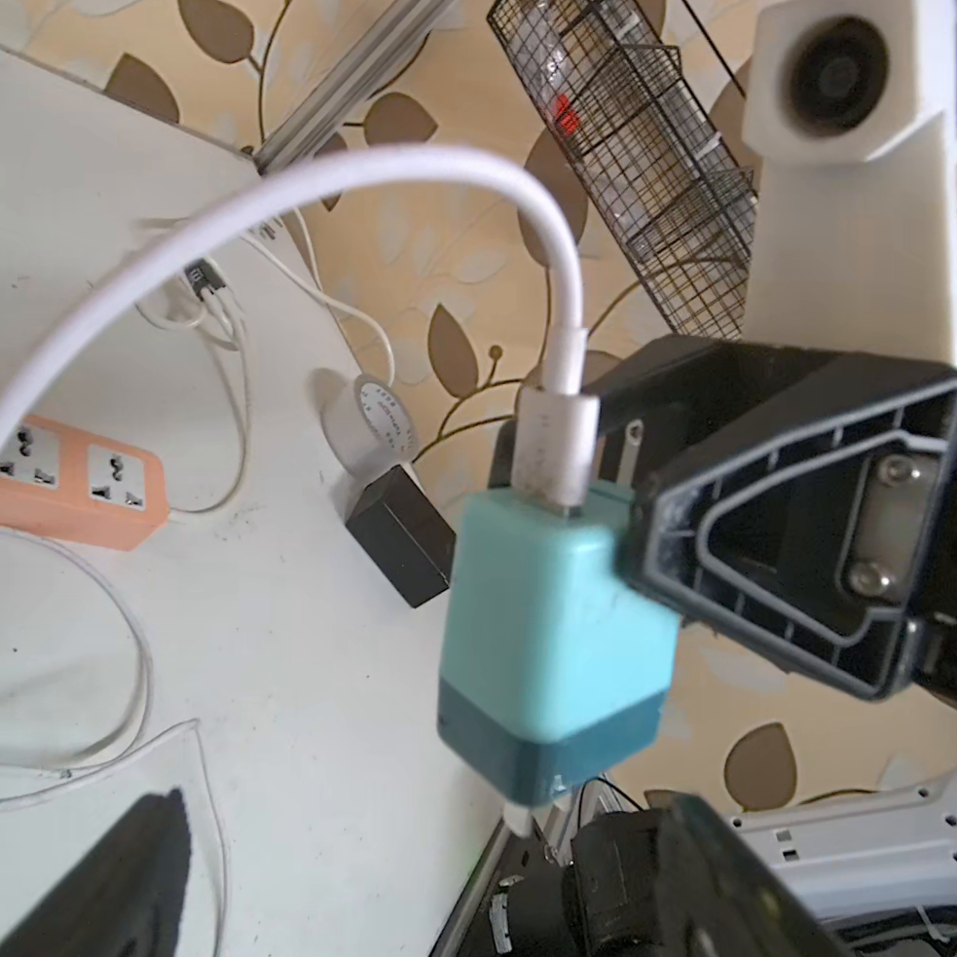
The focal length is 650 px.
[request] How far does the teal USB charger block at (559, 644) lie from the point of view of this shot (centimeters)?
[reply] 11.5 cm
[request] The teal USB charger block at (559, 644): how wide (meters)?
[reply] 0.047 m
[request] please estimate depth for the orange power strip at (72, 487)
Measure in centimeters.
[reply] 34.1 cm
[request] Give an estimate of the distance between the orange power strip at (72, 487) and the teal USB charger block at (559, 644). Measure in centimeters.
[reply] 30.7 cm
